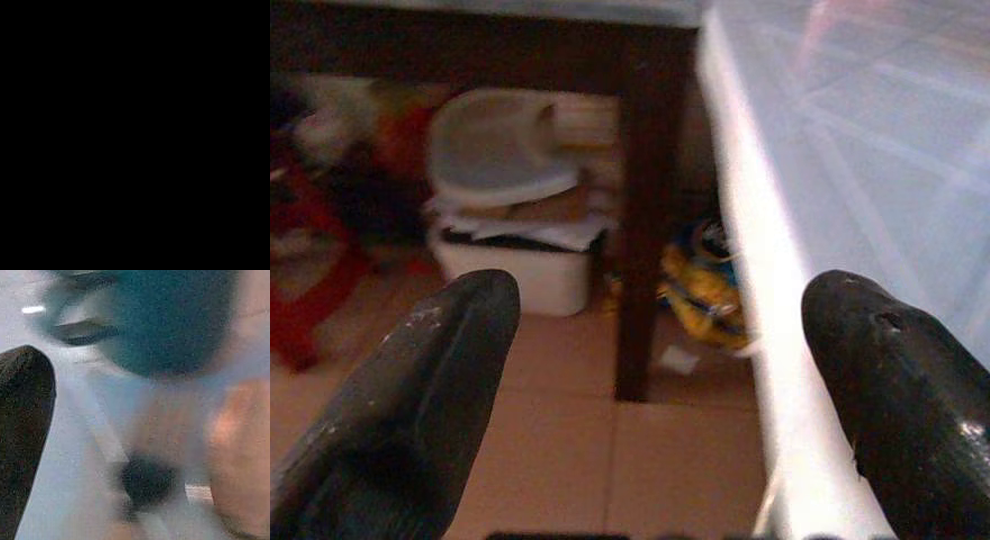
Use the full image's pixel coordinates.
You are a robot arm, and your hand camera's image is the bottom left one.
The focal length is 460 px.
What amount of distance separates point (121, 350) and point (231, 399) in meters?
0.06

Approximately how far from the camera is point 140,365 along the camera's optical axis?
0.657 feet

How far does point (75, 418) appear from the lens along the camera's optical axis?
0.611 ft

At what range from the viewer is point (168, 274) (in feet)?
0.56

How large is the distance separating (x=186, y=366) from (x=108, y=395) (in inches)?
1.47

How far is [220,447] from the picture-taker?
153 millimetres

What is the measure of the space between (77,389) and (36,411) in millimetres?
111

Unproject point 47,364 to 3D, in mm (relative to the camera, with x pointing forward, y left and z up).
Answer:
(98, 18, 9)

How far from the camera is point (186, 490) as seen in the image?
0.519 feet

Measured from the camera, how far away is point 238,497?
146 millimetres

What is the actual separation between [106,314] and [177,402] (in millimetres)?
49

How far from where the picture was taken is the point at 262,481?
0.472ft

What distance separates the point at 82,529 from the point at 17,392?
2.95 inches

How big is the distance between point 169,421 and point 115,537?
0.06m

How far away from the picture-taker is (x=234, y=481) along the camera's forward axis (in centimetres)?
14.6

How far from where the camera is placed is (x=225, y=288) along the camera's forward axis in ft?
0.61

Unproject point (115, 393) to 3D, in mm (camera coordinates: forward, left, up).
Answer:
(200, 8, 5)

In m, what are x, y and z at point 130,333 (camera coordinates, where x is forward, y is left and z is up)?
(0.189, 0.002, 0.030)
